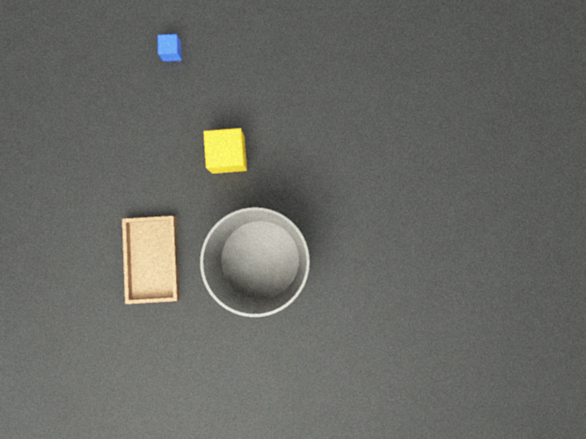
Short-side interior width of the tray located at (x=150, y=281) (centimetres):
4.7 centimetres
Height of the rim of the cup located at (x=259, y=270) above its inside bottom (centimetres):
7.2 centimetres
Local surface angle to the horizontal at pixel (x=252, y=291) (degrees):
0 deg
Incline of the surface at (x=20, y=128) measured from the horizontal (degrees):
0 deg
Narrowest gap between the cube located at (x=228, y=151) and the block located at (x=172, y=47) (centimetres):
9.5 centimetres
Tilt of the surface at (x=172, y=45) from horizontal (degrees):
1 deg
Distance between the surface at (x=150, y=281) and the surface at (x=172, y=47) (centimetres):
25.3 centimetres
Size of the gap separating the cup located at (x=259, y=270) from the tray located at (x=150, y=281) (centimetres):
4.3 centimetres
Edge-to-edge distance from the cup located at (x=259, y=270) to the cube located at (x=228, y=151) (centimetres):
5.2 centimetres
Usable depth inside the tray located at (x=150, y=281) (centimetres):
1.2 centimetres
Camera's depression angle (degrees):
86 deg
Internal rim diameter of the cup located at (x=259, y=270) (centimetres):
9.5 centimetres
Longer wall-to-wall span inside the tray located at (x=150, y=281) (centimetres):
8.2 centimetres
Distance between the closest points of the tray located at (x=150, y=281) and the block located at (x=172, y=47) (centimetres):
17.5 centimetres
